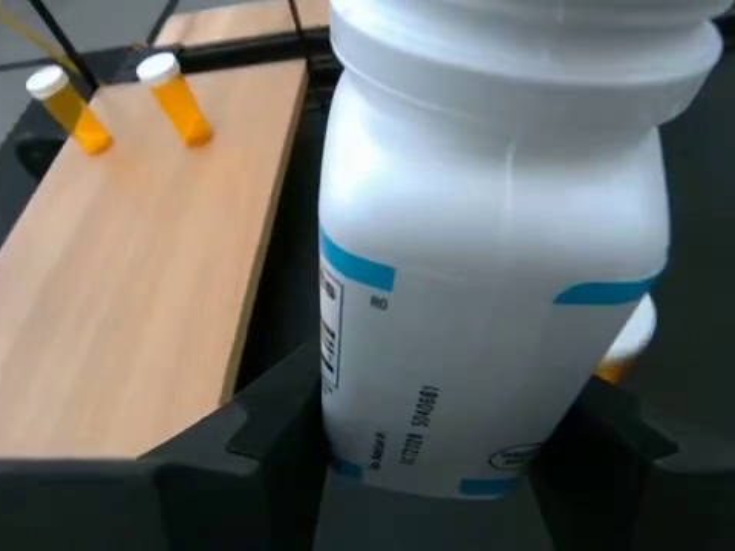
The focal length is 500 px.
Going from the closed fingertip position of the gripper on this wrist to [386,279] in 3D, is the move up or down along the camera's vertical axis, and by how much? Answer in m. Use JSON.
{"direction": "up", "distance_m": 0.020}

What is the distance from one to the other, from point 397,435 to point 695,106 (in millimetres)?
384

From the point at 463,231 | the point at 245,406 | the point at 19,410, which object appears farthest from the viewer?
the point at 19,410

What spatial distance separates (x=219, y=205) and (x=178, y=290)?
6.5cm

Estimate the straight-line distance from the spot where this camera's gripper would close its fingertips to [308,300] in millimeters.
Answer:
219

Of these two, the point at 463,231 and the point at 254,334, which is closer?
the point at 463,231

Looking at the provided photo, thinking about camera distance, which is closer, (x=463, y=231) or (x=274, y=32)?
(x=463, y=231)

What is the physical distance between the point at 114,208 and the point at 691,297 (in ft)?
1.203

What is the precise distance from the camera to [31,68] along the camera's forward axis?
246.4cm

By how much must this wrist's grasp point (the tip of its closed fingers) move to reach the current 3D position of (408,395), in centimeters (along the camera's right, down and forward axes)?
(-0.6, -0.4, -4.2)

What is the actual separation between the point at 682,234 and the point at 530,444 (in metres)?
0.278

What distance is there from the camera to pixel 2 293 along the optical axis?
317 millimetres

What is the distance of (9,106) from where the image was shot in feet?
7.541

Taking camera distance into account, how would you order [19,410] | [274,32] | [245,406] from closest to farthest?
[245,406] → [19,410] → [274,32]

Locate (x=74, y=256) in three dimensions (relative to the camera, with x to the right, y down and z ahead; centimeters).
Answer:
(-19.1, -1.2, 32.3)

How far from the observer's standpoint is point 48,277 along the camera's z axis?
1.039 ft

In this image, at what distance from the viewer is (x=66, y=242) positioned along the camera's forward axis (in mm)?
332

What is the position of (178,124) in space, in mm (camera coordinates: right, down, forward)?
(-133, -106, 350)

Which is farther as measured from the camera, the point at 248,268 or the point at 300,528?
the point at 248,268

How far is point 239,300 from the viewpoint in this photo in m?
0.276

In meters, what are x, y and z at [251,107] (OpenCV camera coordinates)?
(-0.087, -0.127, 0.377)

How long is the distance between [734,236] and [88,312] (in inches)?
15.13

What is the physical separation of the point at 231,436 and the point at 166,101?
1.065 feet

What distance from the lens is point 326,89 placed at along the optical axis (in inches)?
17.33

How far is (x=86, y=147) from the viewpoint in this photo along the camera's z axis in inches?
15.01

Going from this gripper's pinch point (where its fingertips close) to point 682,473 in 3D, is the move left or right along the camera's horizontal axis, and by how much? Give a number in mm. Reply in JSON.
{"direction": "right", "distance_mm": 24}

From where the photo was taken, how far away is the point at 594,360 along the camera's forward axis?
6.2 centimetres
